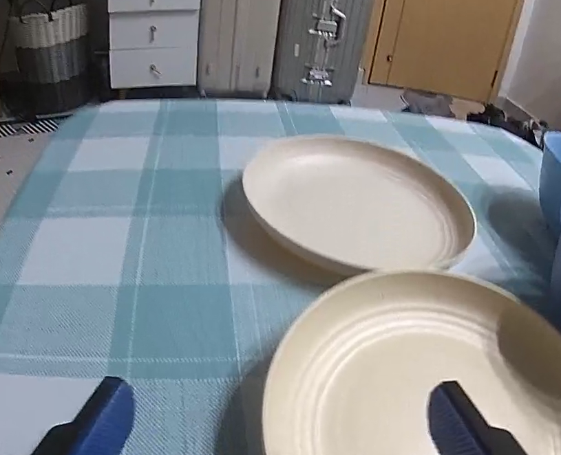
1. Need depth of the point at (274,9) from the camera.
A) 1.85m
B) 2.91m
C) 4.58m
D) 7.21m
A
2. Quick one: depth of the point at (555,322)?
A) 0.67m
B) 0.33m
C) 0.08m
D) 0.16m
B
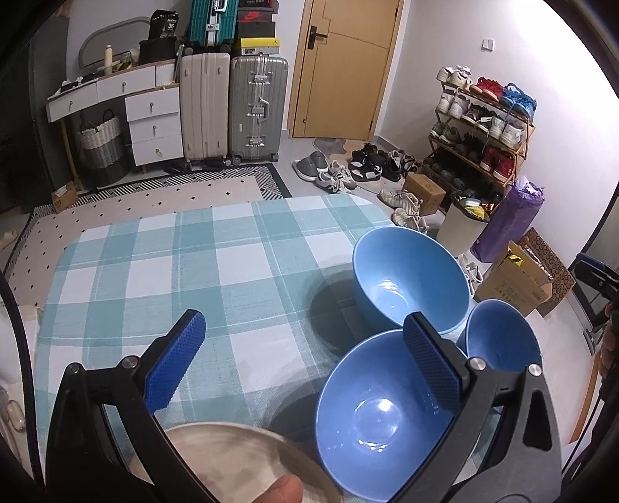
3. Need depth of the point at (432,162) from the camera.
A) 1.97m
B) 1.30m
C) 4.50m
D) 2.98m
A
4. Quick one: depth of the point at (332,118)?
A) 4.02m
B) 6.33m
C) 2.55m
C
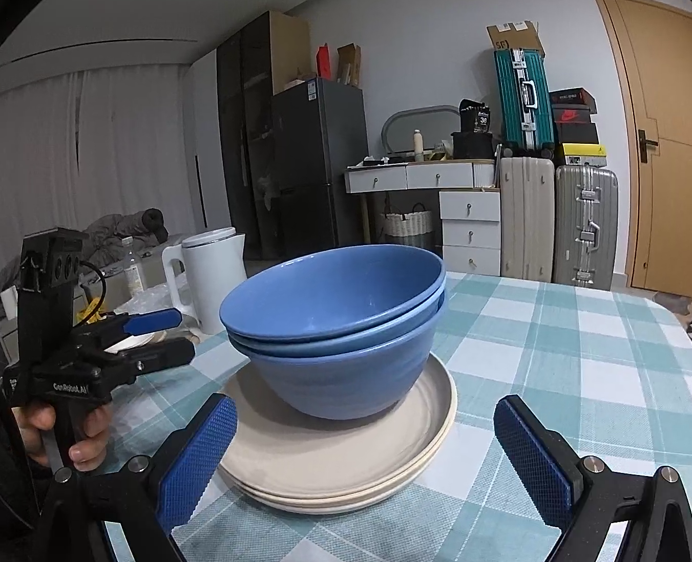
5. Need depth of the point at (458,302) from the camera.
A) 0.88m
B) 0.55m
C) 0.34m
D) 0.21m
B
6. Quick one: depth of the point at (272,434)?
A) 0.26m
B) 0.13m
C) 0.52m
A
